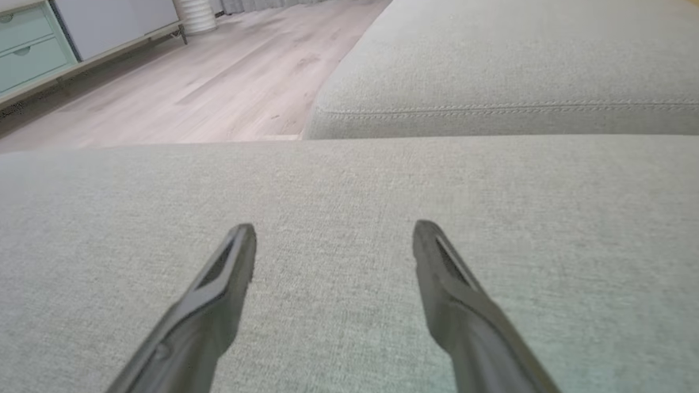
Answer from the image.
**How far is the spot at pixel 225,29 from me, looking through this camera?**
It's roughly 3012mm from the lens.

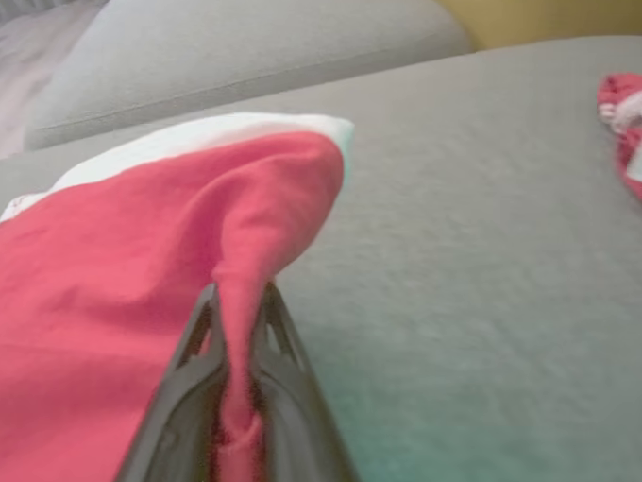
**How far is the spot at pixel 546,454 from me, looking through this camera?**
It's roughly 139mm from the lens.

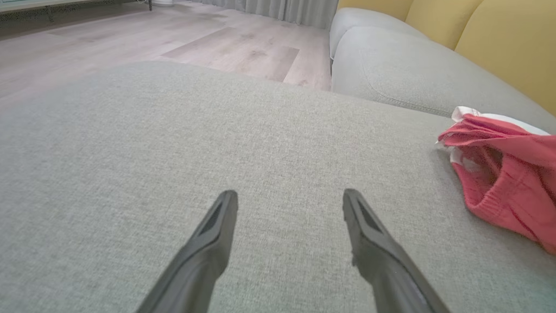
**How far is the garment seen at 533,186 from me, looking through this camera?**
It's roughly 179mm from the lens.

